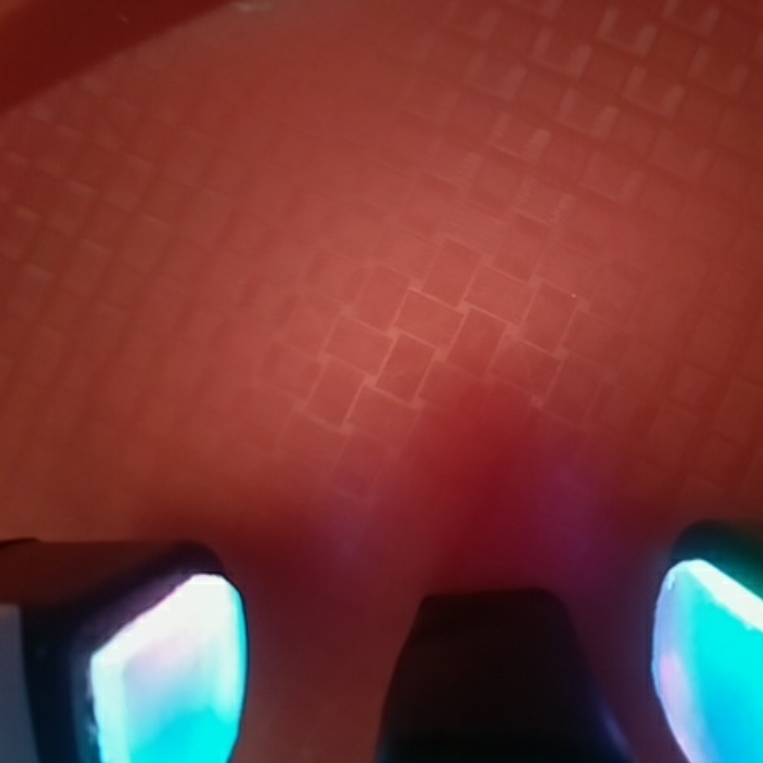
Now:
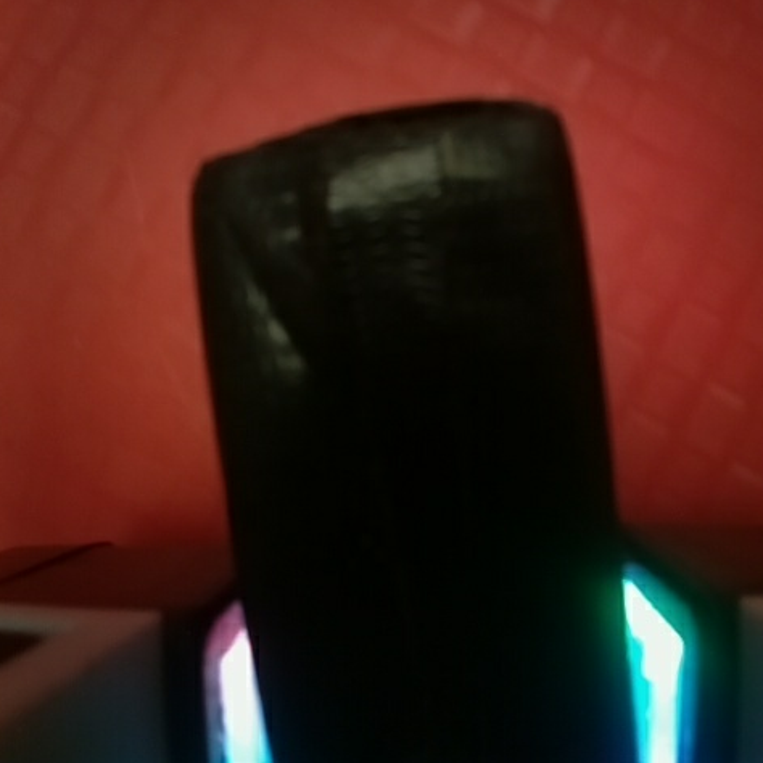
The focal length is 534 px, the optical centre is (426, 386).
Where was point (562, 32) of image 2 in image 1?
[638, 362]
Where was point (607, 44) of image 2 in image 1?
[679, 370]
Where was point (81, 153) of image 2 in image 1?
[214, 477]
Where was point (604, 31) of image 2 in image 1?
[677, 357]
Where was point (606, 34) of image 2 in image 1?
[678, 360]
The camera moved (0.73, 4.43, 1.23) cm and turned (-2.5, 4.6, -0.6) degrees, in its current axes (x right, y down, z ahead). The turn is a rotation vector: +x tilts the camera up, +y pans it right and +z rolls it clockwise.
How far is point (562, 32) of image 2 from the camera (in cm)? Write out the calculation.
Match in image 1: (638, 362)
Lens distortion: too large to triangulate
Estimated depth ≈ 7.5 cm
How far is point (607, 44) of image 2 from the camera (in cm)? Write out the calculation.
Match in image 1: (679, 370)
Lens distortion: too large to triangulate
Estimated depth ≈ 7.5 cm
